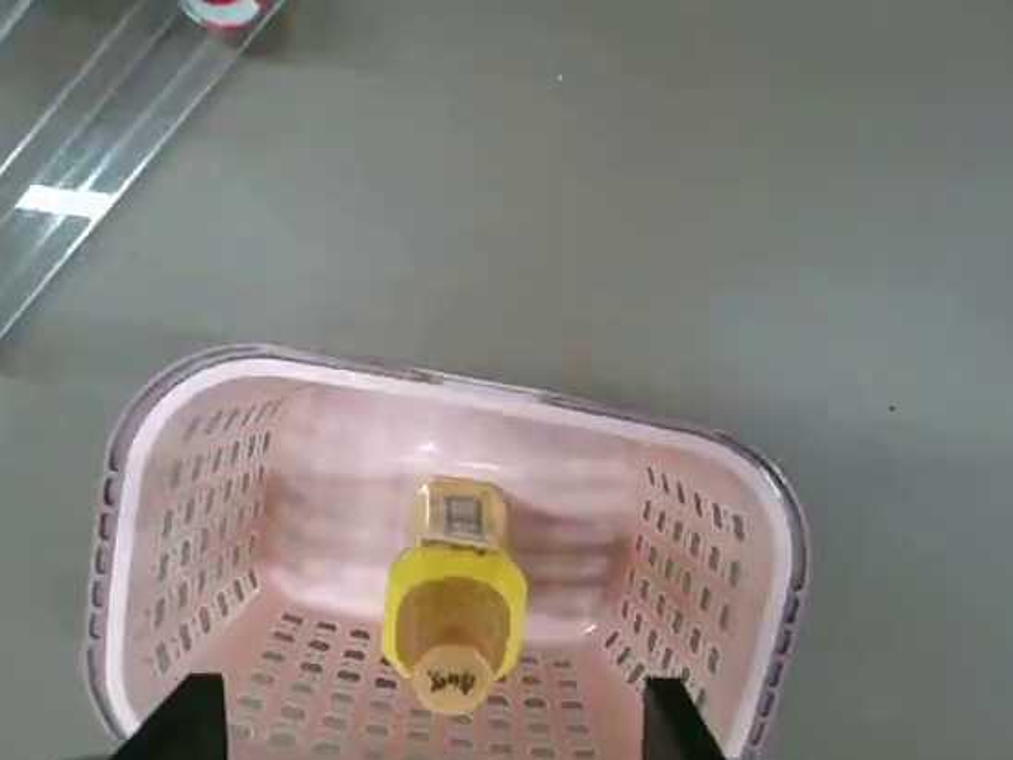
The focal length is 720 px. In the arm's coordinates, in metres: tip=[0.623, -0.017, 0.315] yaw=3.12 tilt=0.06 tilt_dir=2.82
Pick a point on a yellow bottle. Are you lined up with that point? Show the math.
Yellow bottle: at (457, 600)
Where the gripper would land: (445, 463)
Offset right in the picture ≈ 0.006 m
Offset up in the picture ≈ -0.027 m
Picture right, in the arm's axes = (cos(yaw), sin(yaw)) = (cos(3.12), sin(3.12)) = (-1.000, 0.022)
Picture up, in the arm's axes = (-sin(yaw), cos(yaw)) = (-0.022, -1.000)
Move = offset right × picture right + offset up × picture up = 0.006 × (-1.000, 0.022) + (-0.027) × (-0.022, -1.000) = (-0.005, 0.027) m
New position = tip + move = (0.623, -0.017) + (-0.005, 0.027) = (0.618, 0.010) m
Distance to move = √((-0.005)² + 0.027²) = 0.027 m
Lined up (within 0.02 m)? 0.027 ≥ 0.02, so no
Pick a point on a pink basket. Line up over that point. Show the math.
Pink basket: at (317, 738)
Where the gripper would land: (445, 463)
Offset right in the picture ≈ -0.064 m
Offset up in the picture ≈ -0.118 m
Picture right, in the arm's axes = (cos(yaw), sin(yaw)) = (cos(3.12), sin(3.12)) = (-1.000, 0.022)
Picture up, in the arm's axes = (-sin(yaw), cos(yaw)) = (-0.022, -1.000)
Move = offset right × picture right + offset up × picture up = -0.064 × (-1.000, 0.022) + (-0.118) × (-0.022, -1.000) = (0.067, 0.117) m
New position = tip + move = (0.623, -0.017) + (0.067, 0.117) = (0.690, 0.100) m
Distance to move = √(0.067² + 0.117²) = 0.135 m
Already lined up (within 0.02 m)? 0.135 ≥ 0.02, so no
